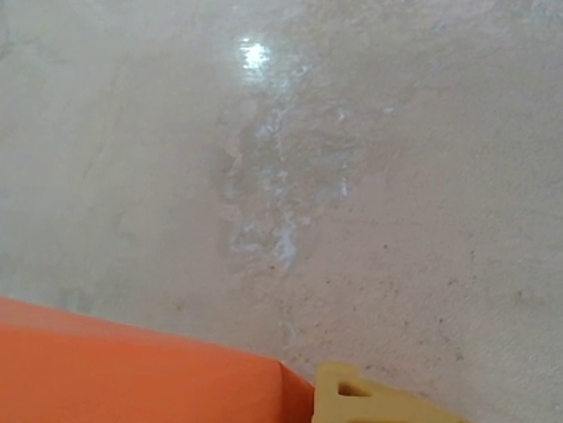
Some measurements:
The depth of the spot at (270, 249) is 27.5 cm.
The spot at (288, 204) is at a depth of 27.9 cm.
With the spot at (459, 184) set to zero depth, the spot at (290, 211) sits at 3.7 cm.
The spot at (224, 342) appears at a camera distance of 27.0 cm.
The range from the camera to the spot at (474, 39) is 25.9 cm.
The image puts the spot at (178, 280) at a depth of 29.7 cm.
